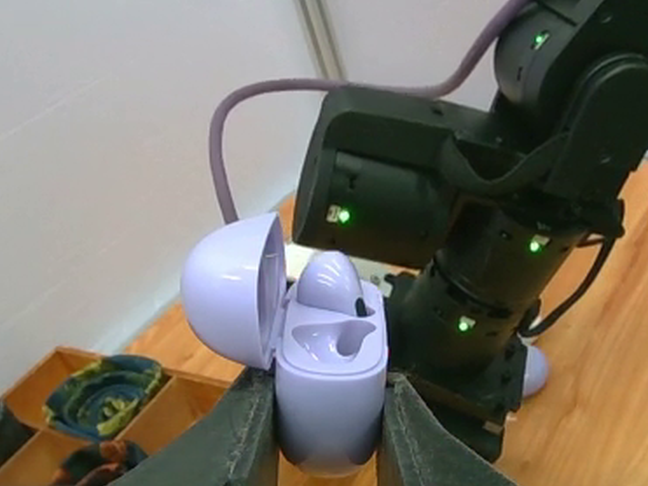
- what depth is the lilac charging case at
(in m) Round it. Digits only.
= 0.12
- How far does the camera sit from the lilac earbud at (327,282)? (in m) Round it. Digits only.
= 0.14
